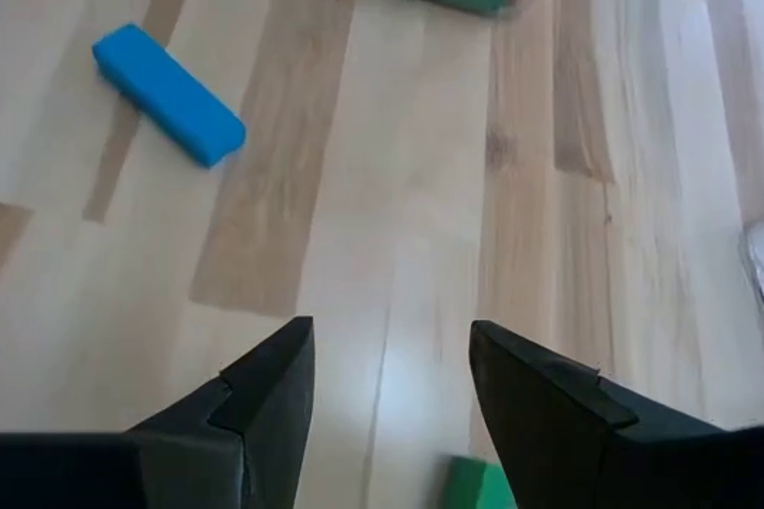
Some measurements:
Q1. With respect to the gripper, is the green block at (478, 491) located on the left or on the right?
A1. Right.

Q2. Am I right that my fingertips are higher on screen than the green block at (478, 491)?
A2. Yes.

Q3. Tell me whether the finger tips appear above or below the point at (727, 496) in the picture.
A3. Above.

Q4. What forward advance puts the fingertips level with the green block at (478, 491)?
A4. 3.6 cm.

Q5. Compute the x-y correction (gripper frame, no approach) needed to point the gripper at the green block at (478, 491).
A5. 3.6 cm to the right and 8.9 cm down.

